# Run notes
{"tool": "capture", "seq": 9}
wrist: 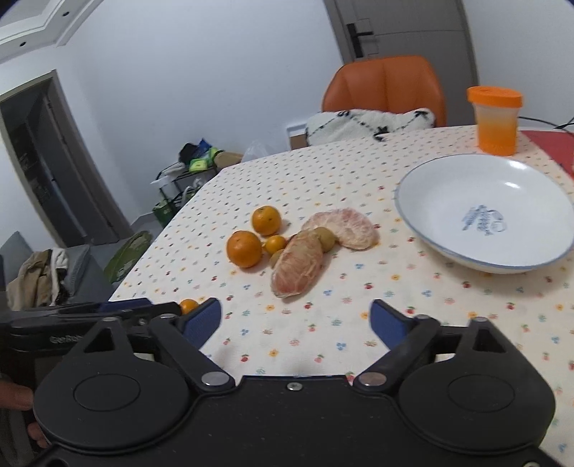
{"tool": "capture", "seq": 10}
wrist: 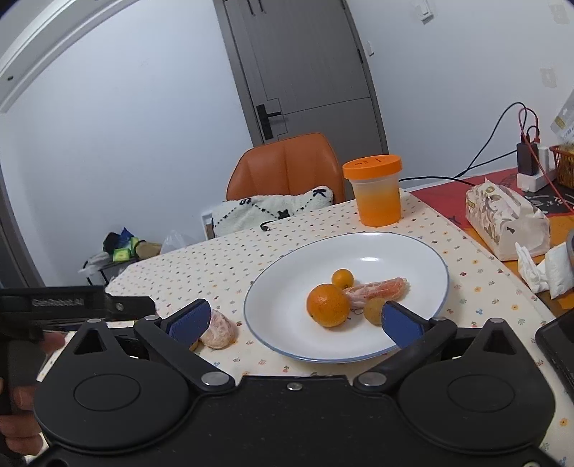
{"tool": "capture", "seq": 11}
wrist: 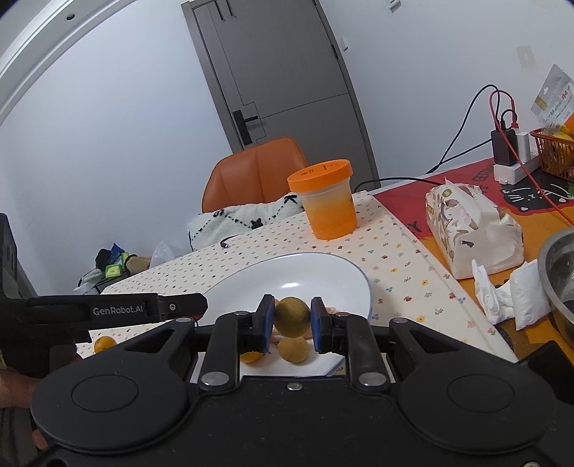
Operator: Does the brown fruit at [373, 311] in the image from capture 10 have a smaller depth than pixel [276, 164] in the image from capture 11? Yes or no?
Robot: yes
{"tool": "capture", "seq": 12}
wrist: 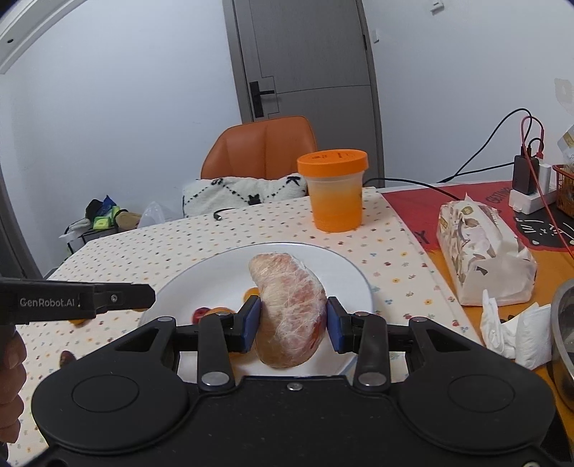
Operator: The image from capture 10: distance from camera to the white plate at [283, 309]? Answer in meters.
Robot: 0.29 m
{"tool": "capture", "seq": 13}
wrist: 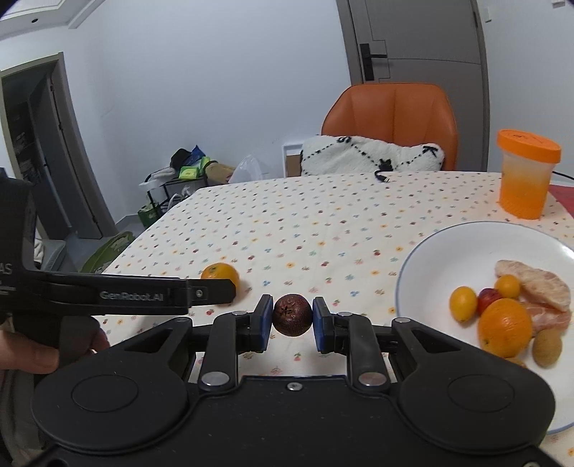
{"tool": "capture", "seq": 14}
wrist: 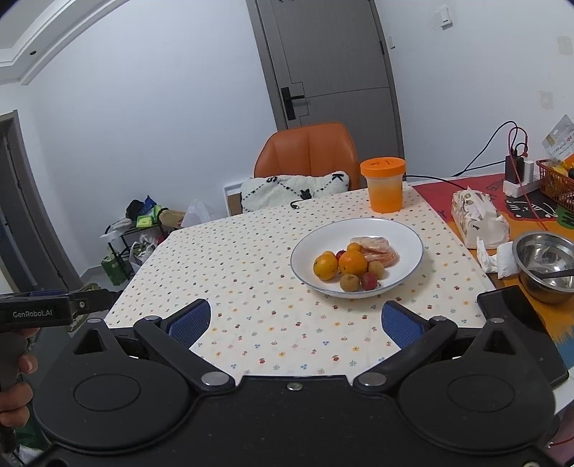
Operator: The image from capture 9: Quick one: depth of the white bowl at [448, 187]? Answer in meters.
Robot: 0.28 m
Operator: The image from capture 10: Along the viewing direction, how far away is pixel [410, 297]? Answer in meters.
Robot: 0.25 m
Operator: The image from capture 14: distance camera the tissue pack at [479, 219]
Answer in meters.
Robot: 0.36 m
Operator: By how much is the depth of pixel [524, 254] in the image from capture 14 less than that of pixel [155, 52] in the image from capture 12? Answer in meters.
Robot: 0.97 m
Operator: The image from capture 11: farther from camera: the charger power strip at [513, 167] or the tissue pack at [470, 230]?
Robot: the charger power strip
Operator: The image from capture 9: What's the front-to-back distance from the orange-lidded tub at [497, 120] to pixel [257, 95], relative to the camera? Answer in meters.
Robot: 1.33 m
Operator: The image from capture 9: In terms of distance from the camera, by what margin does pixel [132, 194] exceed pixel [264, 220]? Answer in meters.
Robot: 2.06 m
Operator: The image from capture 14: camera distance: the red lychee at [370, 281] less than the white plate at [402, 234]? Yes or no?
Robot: yes
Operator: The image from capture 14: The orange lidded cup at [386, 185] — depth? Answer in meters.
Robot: 0.54 m
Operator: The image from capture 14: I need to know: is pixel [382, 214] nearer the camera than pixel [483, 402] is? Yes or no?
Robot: no
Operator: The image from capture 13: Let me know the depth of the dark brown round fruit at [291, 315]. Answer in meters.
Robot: 0.12 m
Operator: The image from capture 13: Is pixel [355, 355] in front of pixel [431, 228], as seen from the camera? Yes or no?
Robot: yes
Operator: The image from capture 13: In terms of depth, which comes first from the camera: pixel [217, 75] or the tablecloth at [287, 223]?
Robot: the tablecloth at [287, 223]
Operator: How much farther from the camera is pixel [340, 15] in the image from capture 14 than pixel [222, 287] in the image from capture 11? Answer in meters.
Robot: 1.04 m
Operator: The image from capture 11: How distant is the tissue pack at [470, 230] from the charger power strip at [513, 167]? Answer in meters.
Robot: 0.30 m
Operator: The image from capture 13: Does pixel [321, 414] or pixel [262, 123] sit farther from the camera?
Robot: pixel [262, 123]
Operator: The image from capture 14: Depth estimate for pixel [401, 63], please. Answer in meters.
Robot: 1.35 m
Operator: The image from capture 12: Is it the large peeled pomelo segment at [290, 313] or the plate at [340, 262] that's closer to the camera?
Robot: the large peeled pomelo segment
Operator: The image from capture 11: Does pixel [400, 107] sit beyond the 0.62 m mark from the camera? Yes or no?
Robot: yes
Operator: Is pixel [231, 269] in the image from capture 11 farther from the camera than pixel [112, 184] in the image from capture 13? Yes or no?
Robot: no
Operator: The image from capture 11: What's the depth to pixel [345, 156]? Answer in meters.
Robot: 1.72 m
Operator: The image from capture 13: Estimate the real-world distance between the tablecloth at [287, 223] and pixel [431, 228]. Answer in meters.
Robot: 0.19 m
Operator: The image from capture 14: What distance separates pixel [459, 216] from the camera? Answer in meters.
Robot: 0.43 m
